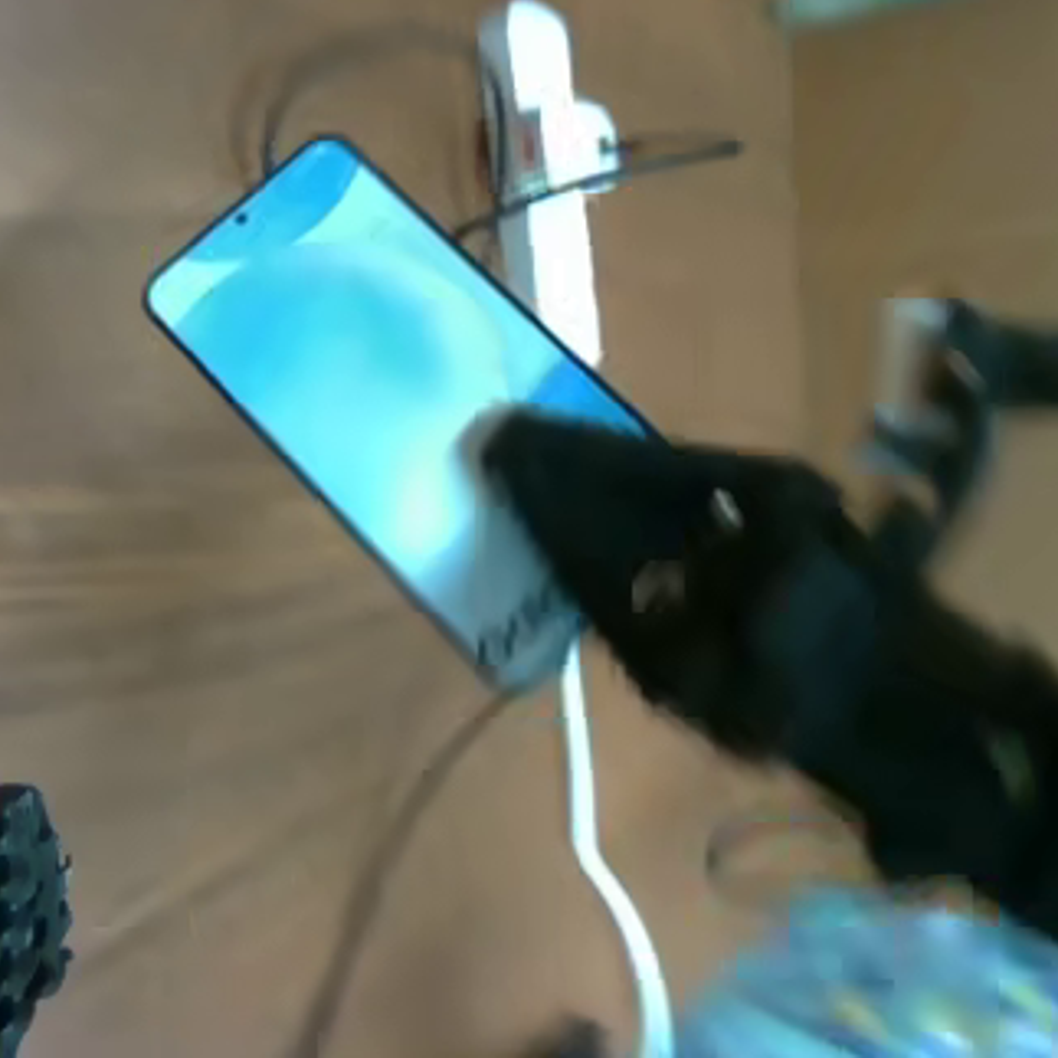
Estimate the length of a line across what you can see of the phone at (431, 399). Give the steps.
Real span ≈ 7.3 cm
Endpoints: (326, 497), (528, 311)
Span in pixels = √((528 - 326)² + (497 - 311)²) = 275 px
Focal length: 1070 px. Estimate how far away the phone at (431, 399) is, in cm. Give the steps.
Distance = focal length · real span / span in pixels = 1070 · 7.3 / 275 = 28.4 cm
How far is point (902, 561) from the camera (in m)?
0.245
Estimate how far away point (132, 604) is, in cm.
42.1
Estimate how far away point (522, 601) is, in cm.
27.0
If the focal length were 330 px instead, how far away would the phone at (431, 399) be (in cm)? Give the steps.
Distance = focal length · real span / span in pixels = 330 · 7.3 / 275 = 8.8 cm
